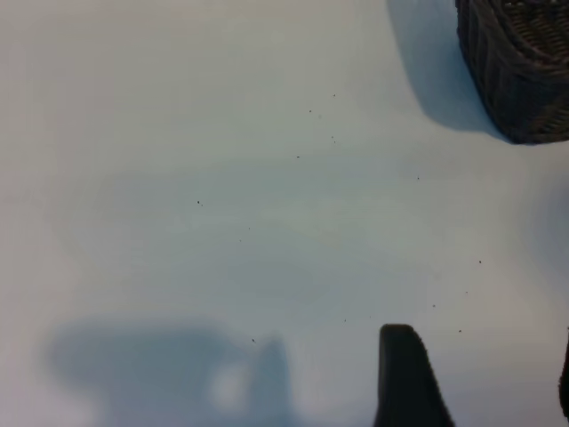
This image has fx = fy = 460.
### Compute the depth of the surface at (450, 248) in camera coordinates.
394 mm

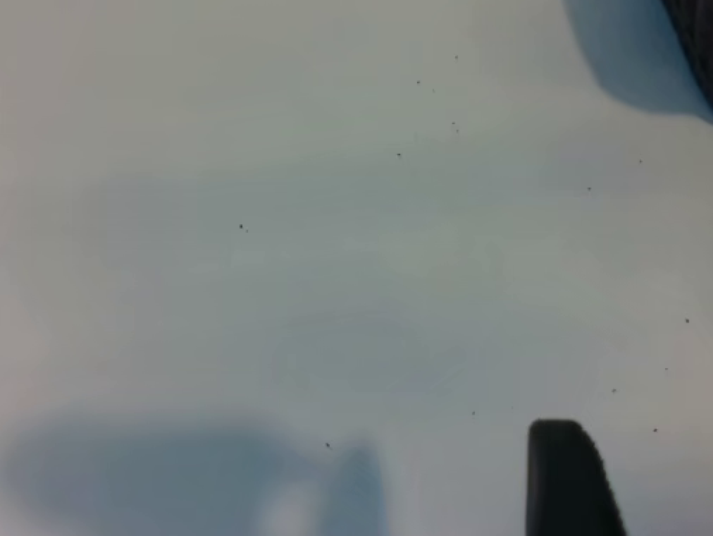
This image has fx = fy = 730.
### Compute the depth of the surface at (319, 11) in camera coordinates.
493 mm

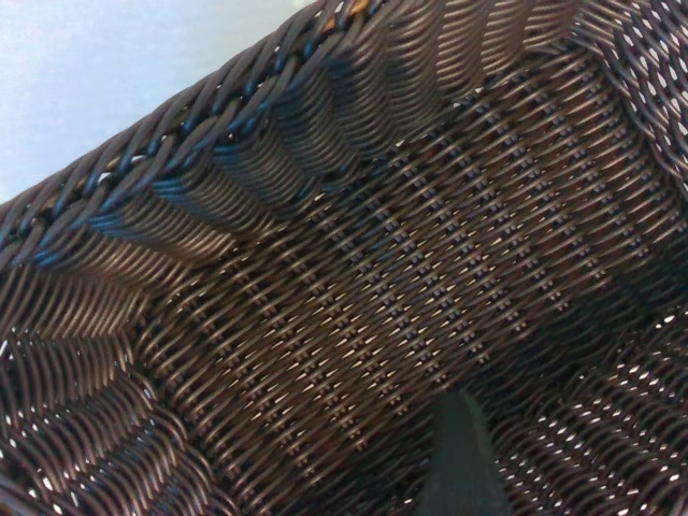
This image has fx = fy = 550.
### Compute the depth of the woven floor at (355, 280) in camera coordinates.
305 mm

